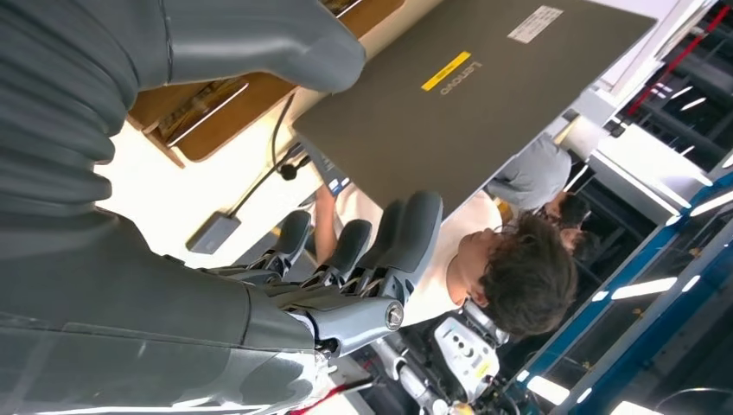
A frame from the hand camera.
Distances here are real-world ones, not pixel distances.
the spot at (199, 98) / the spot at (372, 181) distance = 23cm
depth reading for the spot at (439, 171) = 41cm
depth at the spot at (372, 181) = 43cm
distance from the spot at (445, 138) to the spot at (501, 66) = 12cm
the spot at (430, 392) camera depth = 196cm
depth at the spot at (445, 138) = 43cm
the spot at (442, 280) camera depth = 96cm
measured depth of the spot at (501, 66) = 46cm
